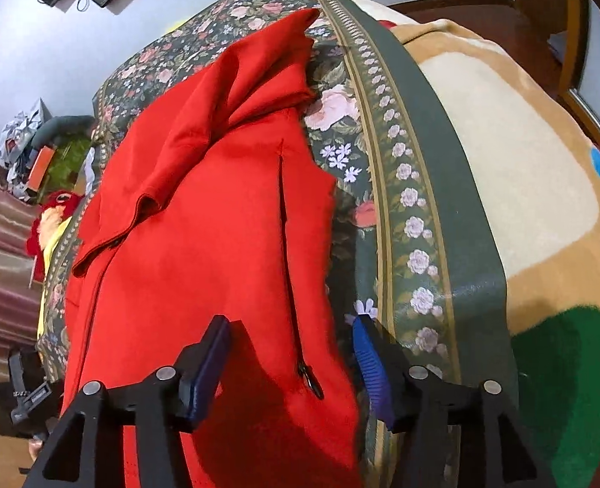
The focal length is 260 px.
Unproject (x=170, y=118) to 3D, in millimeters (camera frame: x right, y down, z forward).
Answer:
(-149, -149, 256)

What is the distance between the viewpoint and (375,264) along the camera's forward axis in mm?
128

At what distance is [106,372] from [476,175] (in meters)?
0.262

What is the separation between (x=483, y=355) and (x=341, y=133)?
169 mm

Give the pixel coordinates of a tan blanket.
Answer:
(533, 196)

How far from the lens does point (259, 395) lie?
0.100m

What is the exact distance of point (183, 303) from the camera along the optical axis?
13.7 centimetres

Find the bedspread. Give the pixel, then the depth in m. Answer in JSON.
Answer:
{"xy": [404, 213], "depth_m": 0.131}

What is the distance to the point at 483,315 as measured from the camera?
9.1 centimetres

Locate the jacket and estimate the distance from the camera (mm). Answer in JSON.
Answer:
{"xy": [212, 239], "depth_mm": 149}

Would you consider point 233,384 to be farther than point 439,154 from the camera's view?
No

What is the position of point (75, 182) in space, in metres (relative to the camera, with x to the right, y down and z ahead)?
(-1.146, -0.335, 0.961)

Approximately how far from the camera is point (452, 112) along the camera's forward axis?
0.465 feet

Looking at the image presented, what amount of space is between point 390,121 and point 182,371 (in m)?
0.184

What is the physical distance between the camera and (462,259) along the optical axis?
104mm

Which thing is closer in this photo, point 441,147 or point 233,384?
point 233,384

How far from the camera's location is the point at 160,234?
17.3cm

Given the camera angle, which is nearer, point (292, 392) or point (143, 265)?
point (292, 392)

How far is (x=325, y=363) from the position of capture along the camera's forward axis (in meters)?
0.103

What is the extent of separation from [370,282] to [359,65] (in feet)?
0.685
